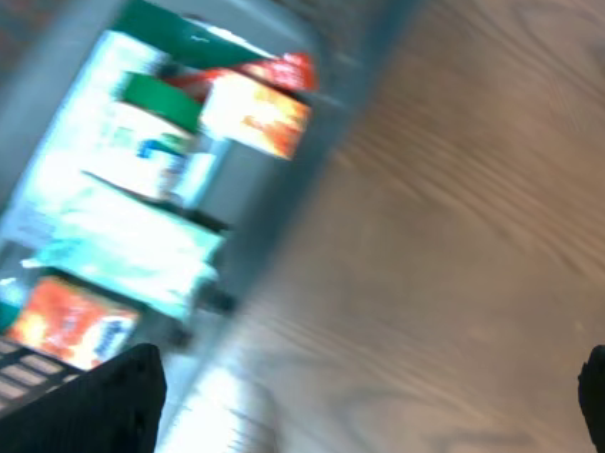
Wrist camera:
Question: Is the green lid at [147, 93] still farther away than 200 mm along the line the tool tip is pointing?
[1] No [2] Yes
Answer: [2] Yes

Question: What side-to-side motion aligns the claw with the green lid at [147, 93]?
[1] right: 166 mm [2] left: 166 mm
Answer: [2] left: 166 mm

